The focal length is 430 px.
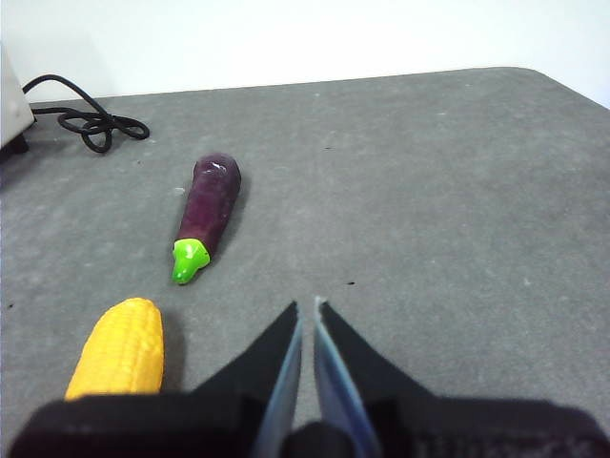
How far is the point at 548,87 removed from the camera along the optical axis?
0.653 metres

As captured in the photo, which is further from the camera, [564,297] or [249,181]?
[249,181]

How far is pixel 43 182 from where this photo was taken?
0.469 meters

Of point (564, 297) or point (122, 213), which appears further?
point (122, 213)

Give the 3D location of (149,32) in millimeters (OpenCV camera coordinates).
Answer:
(-253, -302, 670)

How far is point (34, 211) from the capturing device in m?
0.420

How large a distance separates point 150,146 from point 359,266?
0.346m

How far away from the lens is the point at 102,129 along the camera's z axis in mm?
524

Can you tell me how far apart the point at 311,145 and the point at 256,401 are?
470 millimetres

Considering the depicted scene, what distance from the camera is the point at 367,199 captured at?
410 millimetres

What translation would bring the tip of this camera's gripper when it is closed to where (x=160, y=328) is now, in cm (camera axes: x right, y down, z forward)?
(-9.0, 3.4, 12.2)

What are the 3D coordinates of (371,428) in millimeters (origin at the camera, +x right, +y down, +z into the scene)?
(9, 31, 67)

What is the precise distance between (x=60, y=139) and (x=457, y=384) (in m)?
0.567

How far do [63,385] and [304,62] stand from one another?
0.606 m

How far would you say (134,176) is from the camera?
475mm

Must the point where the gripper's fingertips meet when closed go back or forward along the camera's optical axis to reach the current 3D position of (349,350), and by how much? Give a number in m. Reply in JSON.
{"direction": "back", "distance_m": 0.038}

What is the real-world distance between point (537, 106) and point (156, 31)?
571 mm

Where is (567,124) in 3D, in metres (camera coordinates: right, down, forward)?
(0.315, -0.127, 0.534)

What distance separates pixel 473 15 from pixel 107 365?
0.725 metres

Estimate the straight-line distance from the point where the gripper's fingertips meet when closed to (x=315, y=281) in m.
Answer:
0.184

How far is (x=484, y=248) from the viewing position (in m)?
0.340

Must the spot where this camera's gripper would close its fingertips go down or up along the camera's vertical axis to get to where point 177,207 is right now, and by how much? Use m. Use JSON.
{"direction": "up", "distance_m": 0.045}

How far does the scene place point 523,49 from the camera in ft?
2.396

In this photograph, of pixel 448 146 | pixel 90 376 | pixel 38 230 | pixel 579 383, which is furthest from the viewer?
pixel 448 146

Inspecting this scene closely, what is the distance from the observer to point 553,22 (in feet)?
2.318

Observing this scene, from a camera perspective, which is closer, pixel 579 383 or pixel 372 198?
pixel 579 383

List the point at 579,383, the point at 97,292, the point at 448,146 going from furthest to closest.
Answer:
the point at 448,146, the point at 97,292, the point at 579,383
